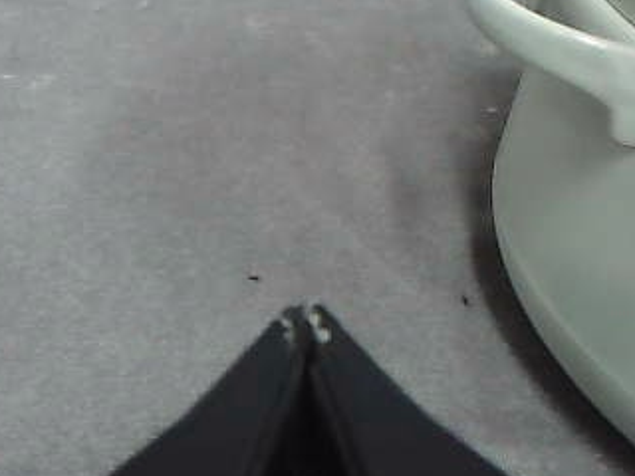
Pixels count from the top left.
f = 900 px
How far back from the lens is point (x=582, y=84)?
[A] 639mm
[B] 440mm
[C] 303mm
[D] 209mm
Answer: D
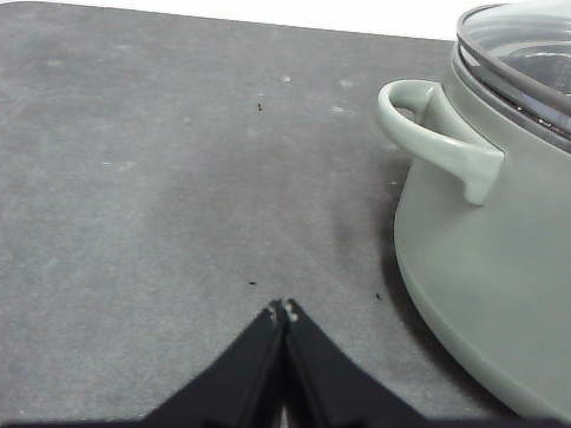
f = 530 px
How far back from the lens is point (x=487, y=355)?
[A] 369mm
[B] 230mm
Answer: B
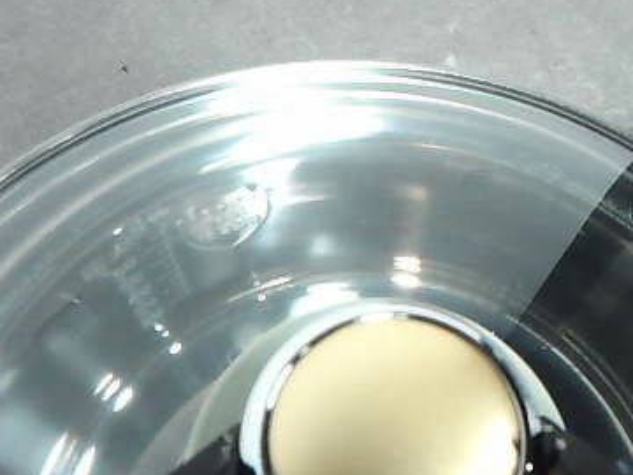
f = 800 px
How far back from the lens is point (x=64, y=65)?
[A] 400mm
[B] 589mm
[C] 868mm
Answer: A
